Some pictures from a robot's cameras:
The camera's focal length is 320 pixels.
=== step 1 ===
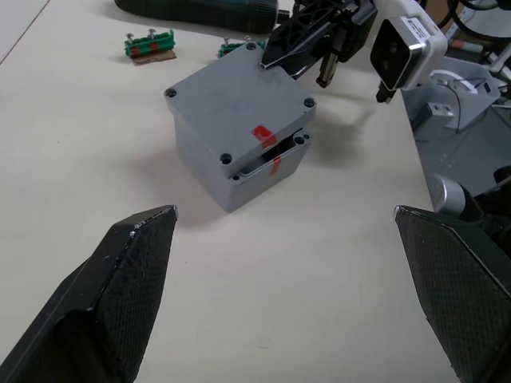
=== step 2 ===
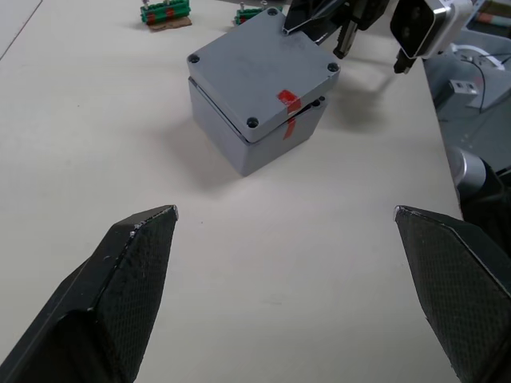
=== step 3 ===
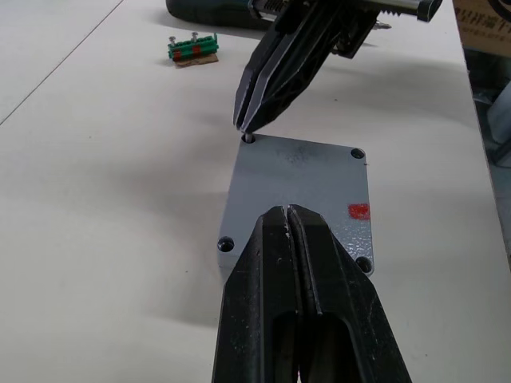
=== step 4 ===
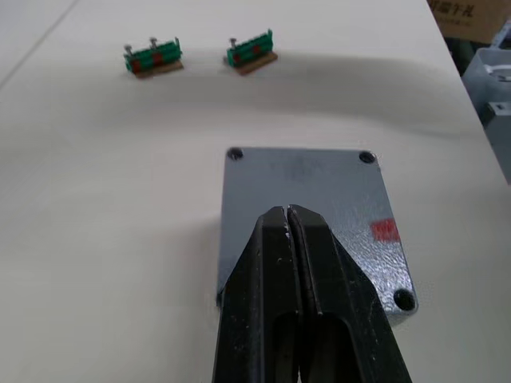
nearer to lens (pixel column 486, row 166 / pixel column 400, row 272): pixel column 400, row 272
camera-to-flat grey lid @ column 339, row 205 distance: 5 in
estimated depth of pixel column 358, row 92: 10 in
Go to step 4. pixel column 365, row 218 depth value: 5 in
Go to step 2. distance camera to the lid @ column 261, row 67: 8 in
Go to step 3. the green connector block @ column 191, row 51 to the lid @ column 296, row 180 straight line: 8 in
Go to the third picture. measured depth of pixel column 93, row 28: 13 in
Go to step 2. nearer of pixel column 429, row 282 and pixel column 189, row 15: pixel column 429, row 282
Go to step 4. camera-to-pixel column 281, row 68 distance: 11 in
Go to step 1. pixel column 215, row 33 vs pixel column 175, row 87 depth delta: 5 in
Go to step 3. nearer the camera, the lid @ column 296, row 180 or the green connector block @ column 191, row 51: the lid
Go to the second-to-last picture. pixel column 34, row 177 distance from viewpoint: 9 in
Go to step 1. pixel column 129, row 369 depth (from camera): 3 in
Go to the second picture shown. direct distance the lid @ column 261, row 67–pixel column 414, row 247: 6 in
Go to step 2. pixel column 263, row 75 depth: 8 in
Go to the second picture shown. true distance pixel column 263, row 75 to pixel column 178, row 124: 3 in
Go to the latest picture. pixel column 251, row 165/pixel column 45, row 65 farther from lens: pixel column 45, row 65
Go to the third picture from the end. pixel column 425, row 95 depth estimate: 12 in
